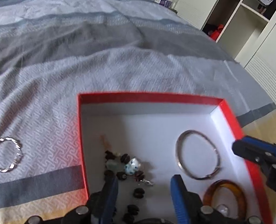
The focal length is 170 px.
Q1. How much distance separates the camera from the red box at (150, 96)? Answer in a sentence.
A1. The picture puts the red box at (150, 96) at a depth of 7.3 inches.

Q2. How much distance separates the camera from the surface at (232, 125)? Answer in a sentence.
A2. The picture puts the surface at (232, 125) at a depth of 8.4 inches.

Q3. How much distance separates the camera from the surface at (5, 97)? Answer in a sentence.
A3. The picture puts the surface at (5, 97) at a depth of 6.6 inches.

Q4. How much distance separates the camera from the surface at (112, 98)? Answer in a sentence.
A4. The picture puts the surface at (112, 98) at a depth of 6.7 inches.

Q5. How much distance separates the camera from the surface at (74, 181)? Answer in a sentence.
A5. The picture puts the surface at (74, 181) at a depth of 5.3 inches.

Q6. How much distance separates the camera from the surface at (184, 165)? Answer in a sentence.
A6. The picture puts the surface at (184, 165) at a depth of 7.2 inches.

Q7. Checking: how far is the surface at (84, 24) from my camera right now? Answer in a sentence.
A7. The surface at (84, 24) has a depth from the camera of 13.4 inches.

